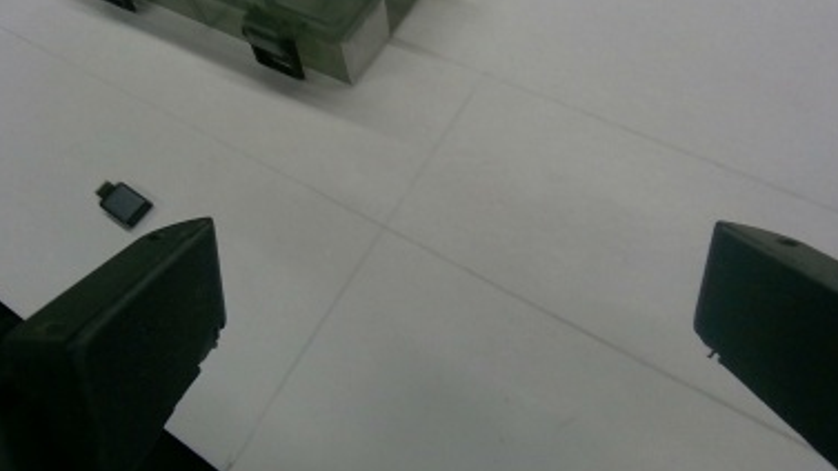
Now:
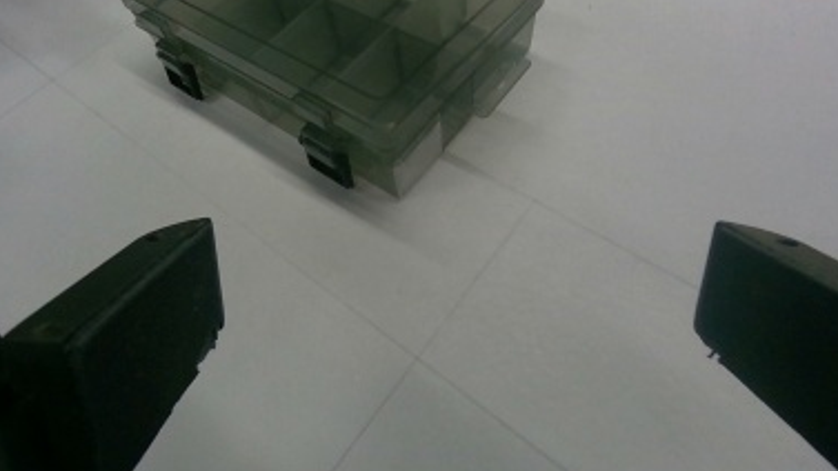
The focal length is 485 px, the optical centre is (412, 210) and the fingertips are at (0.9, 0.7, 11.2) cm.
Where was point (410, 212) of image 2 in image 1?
[364, 96]
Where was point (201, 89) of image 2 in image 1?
[132, 2]
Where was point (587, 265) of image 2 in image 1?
[540, 126]
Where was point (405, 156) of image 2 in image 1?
[352, 33]
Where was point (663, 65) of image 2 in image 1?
out of view
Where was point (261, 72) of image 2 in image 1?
out of view
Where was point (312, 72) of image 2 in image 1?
out of view
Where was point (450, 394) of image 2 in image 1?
[419, 253]
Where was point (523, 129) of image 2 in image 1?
[467, 10]
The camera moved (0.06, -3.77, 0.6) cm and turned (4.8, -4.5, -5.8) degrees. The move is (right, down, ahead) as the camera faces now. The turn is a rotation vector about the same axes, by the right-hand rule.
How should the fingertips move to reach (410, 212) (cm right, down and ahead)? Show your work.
Same point in image 1: (364, 96)
Lens distortion: small
Without the rotation = (364, 96) rotated by (-4.8, 4.5, 5.8) degrees = (412, 136)
Shift in y = 136 − 212 = -76 px
Pixels from centre = 136 − 210 = -74 px
Depth = (focal length × move down − pixels from centre × move ahead) / shift = (485 × (-3.77) − (-74) × 0.6) / (-76) = (-1828.45 − (-44.4)) / (-76) = -1784.05 / (-76) = 23.5 cm
Right of the camera = (x − centre x) × depth / focal length = (410 − 412) × 23.5 / 485 = -0.1 cm
Down from the camera = (y − centre y) × depth / focal length = (212 − 210) × 23.5 / 485 = 0.1 cm
Offset = (right, down, depth) − fingertips = (-0.1, 0.1, 23.5) − (0.9, 0.7, 11.2) = (-1.0, -0.6, 12.3) cm
Between the fingers? no
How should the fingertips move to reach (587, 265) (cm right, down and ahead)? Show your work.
Same point in image 1: (540, 126)
Lens distortion: small
Without the rotation = (540, 126) rotated by (-4.8, 4.5, 5.8) degrees = (586, 181)
Shift in y = 181 − 265 = -84 px
Pixels from centre = 181 − 210 = -29 px
Depth = (focal length × move down − pixels from centre × move ahead) / shift = (485 × (-3.77) − (-29) × 0.6) / (-84) = (-1828.45 − (-17.4)) / (-84) = -1811.05 / (-84) = 21.6 cm
Right of the camera = (x − centre x) × depth / focal length = (587 − 412) × 21.6 / 485 = 7.8 cm
Down from the camera = (y − centre y) × depth / focal length = (265 − 210) × 21.6 / 485 = 2.4 cm
Offset = (right, down, depth) − fingertips = (7.8, 2.4, 21.6) − (0.9, 0.7, 11.2) = (6.9, 1.7, 10.4) cm
Between the fingers? no
